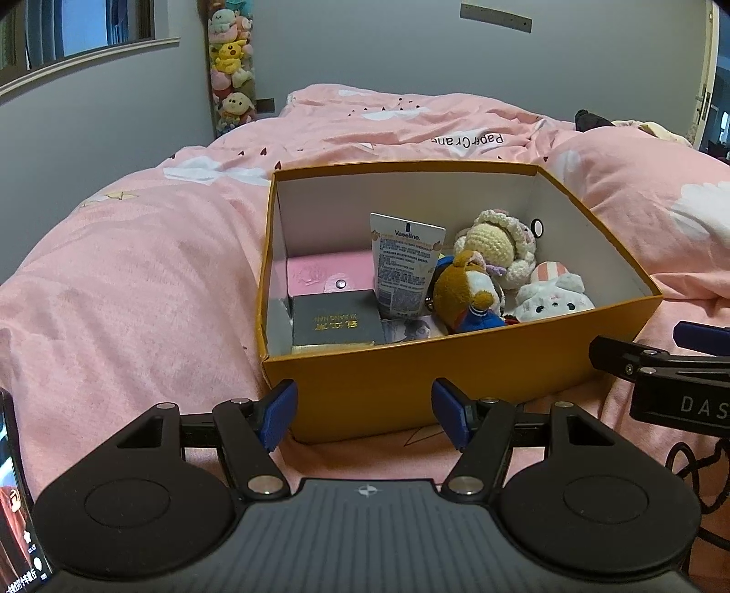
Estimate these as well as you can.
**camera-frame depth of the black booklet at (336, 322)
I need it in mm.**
273 mm

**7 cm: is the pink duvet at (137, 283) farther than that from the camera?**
yes

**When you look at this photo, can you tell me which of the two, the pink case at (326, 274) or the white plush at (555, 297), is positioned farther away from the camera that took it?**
the pink case

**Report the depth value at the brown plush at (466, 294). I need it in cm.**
25.4 cm

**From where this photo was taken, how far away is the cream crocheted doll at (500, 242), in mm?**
299 mm

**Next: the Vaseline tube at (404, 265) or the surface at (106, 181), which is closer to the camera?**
the Vaseline tube at (404, 265)

